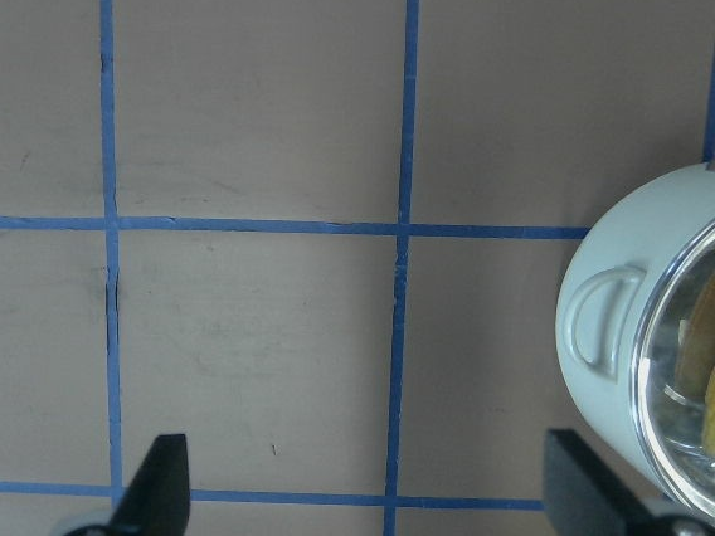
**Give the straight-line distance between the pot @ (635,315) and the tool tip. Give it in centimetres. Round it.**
25 cm.

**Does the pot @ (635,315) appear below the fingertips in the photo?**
No.

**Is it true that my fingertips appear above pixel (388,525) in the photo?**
Yes.

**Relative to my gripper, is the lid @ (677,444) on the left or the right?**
Right.

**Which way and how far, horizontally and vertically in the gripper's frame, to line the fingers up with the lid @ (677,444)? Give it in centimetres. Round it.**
Right: 22 cm; down: 10 cm.

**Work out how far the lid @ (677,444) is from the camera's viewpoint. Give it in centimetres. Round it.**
37 cm.

